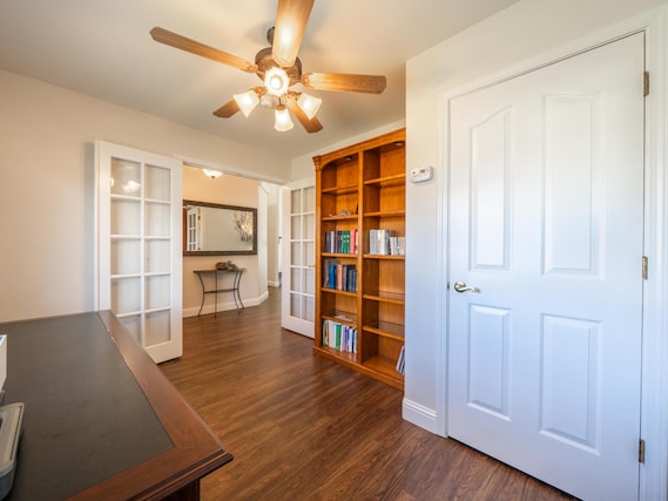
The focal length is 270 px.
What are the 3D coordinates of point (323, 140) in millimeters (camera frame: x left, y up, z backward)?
(138, 1338, -3329)

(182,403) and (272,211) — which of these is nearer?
(182,403)

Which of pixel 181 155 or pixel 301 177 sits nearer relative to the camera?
pixel 181 155

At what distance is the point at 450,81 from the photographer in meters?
1.74

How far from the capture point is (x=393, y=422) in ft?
6.18

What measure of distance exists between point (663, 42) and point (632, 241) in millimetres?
804

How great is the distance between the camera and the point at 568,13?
1.36 metres

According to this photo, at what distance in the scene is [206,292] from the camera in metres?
4.71

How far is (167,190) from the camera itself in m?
2.69

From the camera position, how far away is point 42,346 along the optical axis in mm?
1075

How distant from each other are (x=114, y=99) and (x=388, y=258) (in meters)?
2.79

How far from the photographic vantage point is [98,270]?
2.24m

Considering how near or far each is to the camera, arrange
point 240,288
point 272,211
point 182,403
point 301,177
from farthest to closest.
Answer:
point 272,211 > point 240,288 > point 301,177 > point 182,403

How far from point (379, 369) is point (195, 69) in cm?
282

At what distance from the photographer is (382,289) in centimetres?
282

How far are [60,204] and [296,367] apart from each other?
97.3 inches

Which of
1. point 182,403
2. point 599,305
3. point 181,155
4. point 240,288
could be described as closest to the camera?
point 182,403

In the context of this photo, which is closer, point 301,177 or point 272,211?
point 301,177

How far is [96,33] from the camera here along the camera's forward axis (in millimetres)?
1608

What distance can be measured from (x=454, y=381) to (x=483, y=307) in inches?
19.7

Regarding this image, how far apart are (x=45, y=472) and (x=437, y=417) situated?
1876 mm

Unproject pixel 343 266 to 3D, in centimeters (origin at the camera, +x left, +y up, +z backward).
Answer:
(-9, -18, -292)

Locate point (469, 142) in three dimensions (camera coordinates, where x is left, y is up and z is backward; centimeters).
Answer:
(-79, 64, -166)
